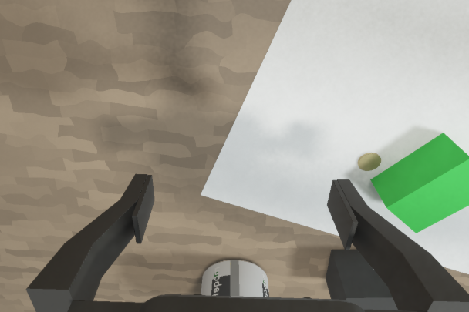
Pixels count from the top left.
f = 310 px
Query: Estimate the gripper-frame move that brings the fingertips to the block at (356, 281).
Result: Right by 11.7 centimetres, down by 15.8 centimetres, forward by 5.9 centimetres
Query: Estimate the gripper-frame move that brings the fingertips to the spot at (12, 114).
Result: Left by 18.2 centimetres, up by 0.2 centimetres, forward by 8.8 centimetres
Query: Estimate the gripper-frame move that brings the fingertips to the spot at (406, 54).
Result: Right by 11.6 centimetres, up by 5.4 centimetres, forward by 8.3 centimetres
Query: Estimate the gripper-frame move that brings the fingertips to the spot at (260, 53).
Result: Right by 1.5 centimetres, up by 5.3 centimetres, forward by 8.4 centimetres
